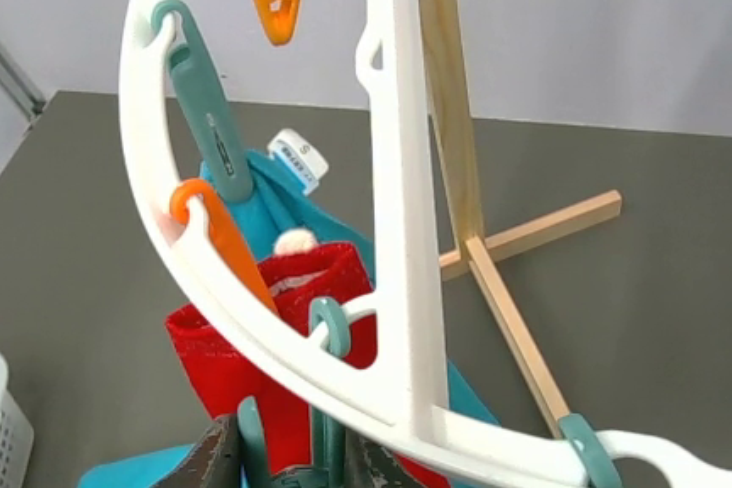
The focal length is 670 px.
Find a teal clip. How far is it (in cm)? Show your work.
Pixel: (197, 85)
Endpoints: (163, 0), (243, 200)
Apparent span = √((243 - 163)² + (200 - 0)²) = 215 px
Real span ≈ 7.6 cm
Distance from the camera = focal length · real span / apparent span = 670 · 7.6 / 215 = 23.7 cm
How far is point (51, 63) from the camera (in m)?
0.87
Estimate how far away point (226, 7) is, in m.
0.68
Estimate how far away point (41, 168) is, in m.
0.84
